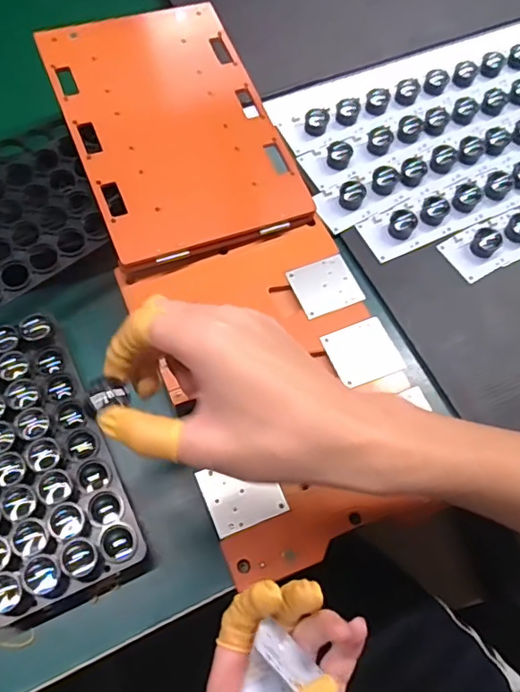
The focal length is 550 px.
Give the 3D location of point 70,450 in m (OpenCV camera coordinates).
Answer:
(-0.129, 0.071, 0.364)

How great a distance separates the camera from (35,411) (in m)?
0.36

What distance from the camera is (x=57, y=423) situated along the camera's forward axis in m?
0.37

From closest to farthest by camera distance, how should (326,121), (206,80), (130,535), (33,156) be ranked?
(130,535), (33,156), (206,80), (326,121)

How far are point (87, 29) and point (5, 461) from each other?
0.37m

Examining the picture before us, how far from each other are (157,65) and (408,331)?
0.30 meters

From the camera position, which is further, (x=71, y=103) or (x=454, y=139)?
(x=454, y=139)

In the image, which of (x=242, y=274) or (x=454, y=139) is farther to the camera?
(x=454, y=139)

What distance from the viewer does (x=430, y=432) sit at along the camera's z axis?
276 millimetres

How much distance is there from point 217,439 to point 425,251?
307 mm

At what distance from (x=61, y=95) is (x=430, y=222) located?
32.4cm

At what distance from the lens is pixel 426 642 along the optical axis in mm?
543

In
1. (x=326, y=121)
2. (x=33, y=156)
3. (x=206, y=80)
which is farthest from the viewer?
(x=326, y=121)

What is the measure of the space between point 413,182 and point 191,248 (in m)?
0.22

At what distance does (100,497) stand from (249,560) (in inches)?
4.13

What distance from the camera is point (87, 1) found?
642mm

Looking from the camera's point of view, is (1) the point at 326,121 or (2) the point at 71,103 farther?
(1) the point at 326,121

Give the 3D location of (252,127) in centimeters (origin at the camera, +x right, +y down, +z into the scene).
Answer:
(-0.7, -18.0, 46.3)

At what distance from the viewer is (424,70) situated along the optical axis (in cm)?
56.4

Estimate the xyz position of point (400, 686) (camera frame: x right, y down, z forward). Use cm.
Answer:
(13.0, 31.7, 51.1)

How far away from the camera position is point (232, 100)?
469mm

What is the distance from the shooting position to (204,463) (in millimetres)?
255

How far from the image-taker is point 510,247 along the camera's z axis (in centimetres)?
48.7
